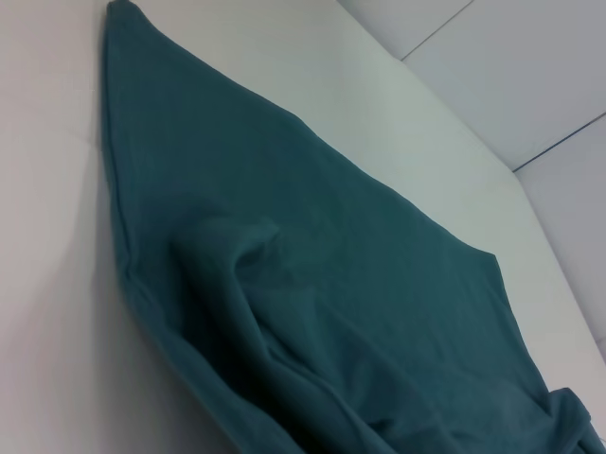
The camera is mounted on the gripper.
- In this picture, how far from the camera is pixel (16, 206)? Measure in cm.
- 25.3 cm.
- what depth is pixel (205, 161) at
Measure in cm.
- 37.2 cm.
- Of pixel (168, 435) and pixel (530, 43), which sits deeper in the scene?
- Pixel (530, 43).
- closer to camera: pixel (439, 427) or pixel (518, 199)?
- Pixel (439, 427).
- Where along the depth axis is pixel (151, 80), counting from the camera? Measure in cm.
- 37.3 cm.
